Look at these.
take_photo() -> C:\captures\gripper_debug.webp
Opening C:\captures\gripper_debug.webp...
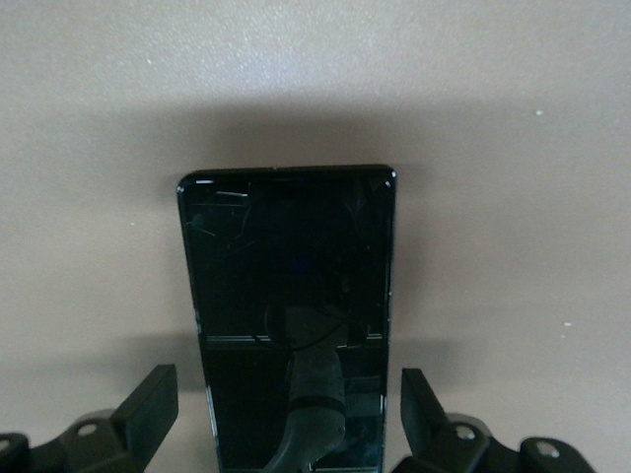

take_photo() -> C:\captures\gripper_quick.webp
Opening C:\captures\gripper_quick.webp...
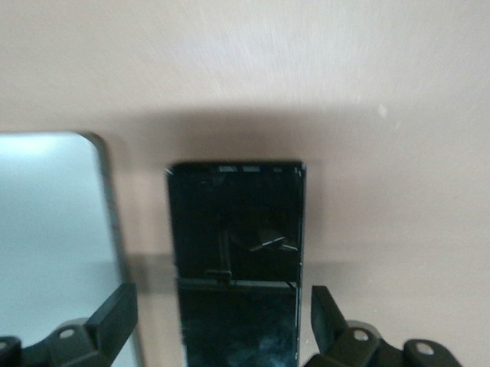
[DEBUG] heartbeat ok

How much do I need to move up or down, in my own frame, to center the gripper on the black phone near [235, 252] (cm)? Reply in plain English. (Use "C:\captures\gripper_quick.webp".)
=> 2.7 cm up.
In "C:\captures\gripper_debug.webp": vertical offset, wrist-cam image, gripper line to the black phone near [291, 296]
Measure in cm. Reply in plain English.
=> Nudge it 4.3 cm up.
